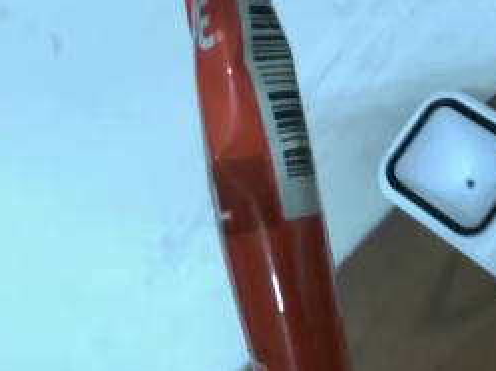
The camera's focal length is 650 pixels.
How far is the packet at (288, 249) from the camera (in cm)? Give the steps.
Real size ≈ 1.1 cm
Edge pixels: (227, 261), (326, 243)
Size in the image = √((326 - 227)² + (261 - 243)²) = 101 px
Depth = focal length · real size / size in the image = 650 · 1.1 / 101 = 7.1 cm
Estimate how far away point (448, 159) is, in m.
0.440
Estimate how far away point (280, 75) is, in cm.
7.0
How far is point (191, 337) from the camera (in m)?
0.563
